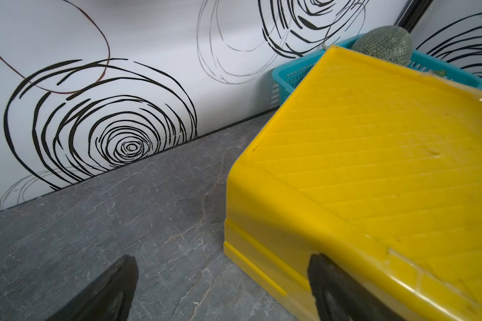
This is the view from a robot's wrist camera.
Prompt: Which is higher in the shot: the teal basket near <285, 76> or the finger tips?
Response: The teal basket near <285, 76>.

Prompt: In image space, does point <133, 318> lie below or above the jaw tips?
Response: Below.

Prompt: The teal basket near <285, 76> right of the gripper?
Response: Yes

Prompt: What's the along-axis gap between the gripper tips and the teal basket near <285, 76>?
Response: 37.1cm.

